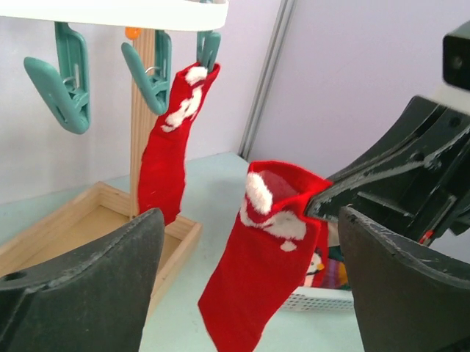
Prompt: If the picture loses rows of pixels from its top, does the sock near (258,275) outlast the dangling teal plastic clothespin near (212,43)? Answer in JSON.
Response: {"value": "yes"}

Prompt: After mirroring the image top-to-bottom, which would appear higher, the dangling teal plastic clothespin or the sock near (258,275)? Answer in JSON.
Response: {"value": "the sock"}

